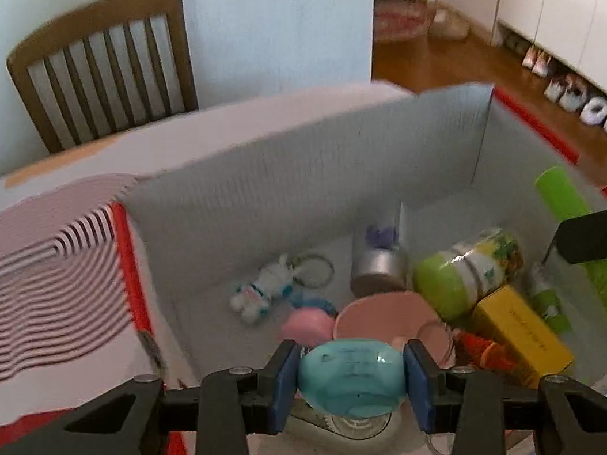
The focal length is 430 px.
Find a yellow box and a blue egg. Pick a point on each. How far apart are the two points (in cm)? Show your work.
Yellow box: at (500, 317), depth ~ 26.1 cm
Blue egg: at (356, 379), depth ~ 13.6 cm
Offset in the image plane ~ 9.4 cm
Depth offset = 26.1 - 13.6 = 12.5 cm
Total distance = sqrt(offset in the image plane**2 + depth offset**2) = sqrt(9.4**2 + 12.5**2) = 15.6 cm
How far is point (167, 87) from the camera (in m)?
1.013
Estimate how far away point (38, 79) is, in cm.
78.8
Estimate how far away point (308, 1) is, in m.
1.027
